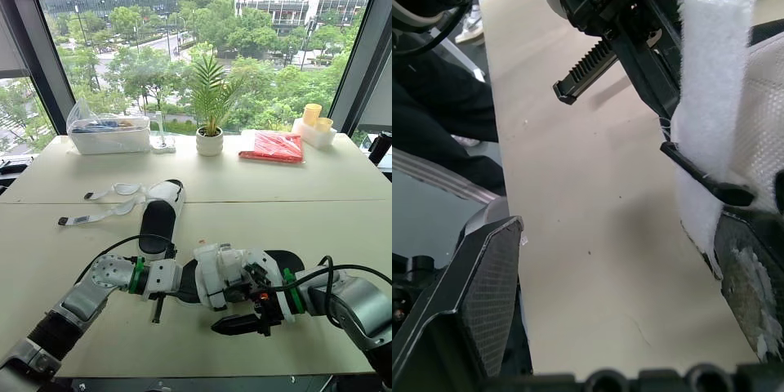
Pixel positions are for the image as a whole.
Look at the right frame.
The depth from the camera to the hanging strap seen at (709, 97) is 7.3 cm.
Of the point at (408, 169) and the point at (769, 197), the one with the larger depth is the point at (408, 169).
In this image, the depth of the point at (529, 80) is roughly 25.2 cm.
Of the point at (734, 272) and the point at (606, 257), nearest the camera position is the point at (734, 272).
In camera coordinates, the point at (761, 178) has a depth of 7.9 cm.
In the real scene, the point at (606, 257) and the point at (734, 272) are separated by 8.0 cm, point to point.
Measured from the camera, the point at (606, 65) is 16.4 cm away.
